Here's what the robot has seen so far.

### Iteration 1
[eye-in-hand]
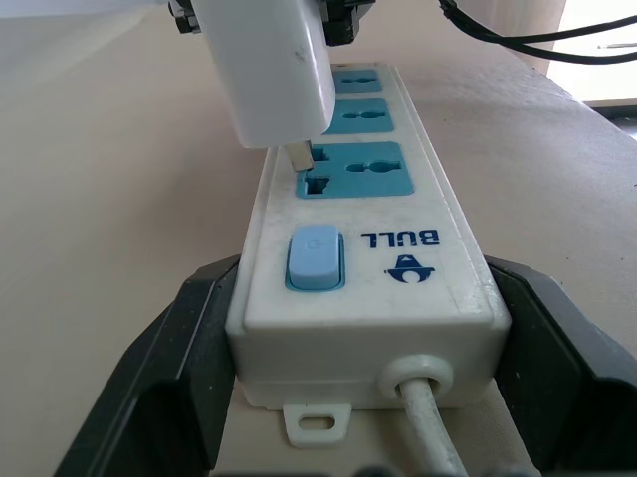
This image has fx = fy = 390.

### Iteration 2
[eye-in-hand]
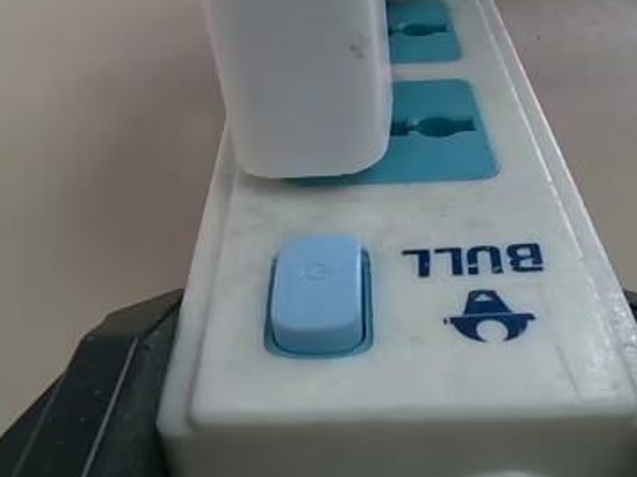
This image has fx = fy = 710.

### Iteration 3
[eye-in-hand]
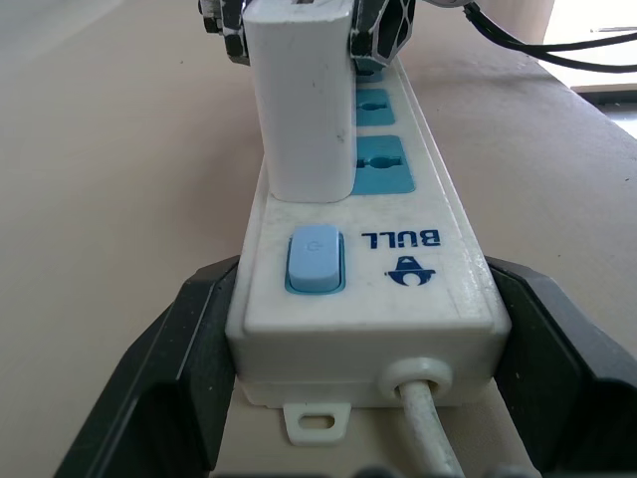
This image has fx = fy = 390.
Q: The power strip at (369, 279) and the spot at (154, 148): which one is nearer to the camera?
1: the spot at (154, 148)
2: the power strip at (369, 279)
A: 2
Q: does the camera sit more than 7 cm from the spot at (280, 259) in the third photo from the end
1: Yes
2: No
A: 1
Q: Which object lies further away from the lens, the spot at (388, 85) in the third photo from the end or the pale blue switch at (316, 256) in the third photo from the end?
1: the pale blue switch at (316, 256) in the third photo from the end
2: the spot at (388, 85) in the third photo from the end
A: 2
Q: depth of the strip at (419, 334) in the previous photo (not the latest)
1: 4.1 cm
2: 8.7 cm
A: 2
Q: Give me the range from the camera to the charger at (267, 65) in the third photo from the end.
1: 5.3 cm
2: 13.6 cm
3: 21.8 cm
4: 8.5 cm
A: 4
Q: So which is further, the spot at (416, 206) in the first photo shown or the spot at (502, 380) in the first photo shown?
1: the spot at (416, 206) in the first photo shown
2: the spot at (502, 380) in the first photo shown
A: 1
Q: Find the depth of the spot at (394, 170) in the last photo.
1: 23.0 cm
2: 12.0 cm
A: 2
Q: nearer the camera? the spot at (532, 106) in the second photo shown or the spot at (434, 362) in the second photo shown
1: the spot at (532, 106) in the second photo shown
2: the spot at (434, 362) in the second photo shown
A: 2
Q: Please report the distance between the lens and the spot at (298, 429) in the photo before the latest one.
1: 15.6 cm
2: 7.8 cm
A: 2
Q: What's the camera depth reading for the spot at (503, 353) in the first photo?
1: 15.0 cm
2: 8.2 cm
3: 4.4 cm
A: 2
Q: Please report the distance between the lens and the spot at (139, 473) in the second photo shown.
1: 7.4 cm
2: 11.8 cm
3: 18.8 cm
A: 1
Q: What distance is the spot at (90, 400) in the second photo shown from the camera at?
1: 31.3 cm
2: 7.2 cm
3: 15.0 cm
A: 2
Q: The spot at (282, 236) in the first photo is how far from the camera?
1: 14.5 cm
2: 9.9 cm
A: 2
